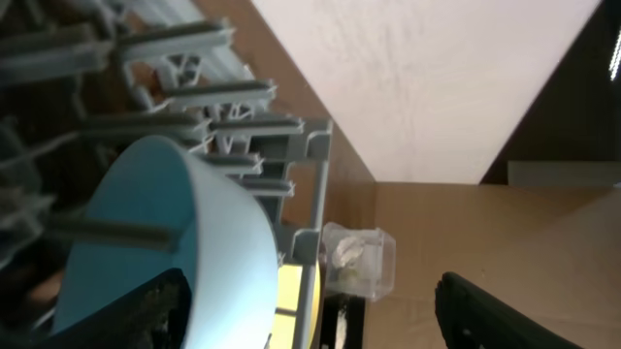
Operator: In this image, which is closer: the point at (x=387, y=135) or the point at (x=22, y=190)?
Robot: point at (x=22, y=190)
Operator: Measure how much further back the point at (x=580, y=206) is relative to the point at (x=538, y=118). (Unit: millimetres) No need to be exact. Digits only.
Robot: 395
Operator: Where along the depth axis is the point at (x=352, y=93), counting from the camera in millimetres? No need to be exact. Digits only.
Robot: 558
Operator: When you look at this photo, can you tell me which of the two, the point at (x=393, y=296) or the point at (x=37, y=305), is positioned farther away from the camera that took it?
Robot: point at (x=393, y=296)
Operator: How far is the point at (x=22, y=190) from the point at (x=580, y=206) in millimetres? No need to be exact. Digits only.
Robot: 1357
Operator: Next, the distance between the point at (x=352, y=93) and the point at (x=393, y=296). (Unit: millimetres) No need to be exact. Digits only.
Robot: 812
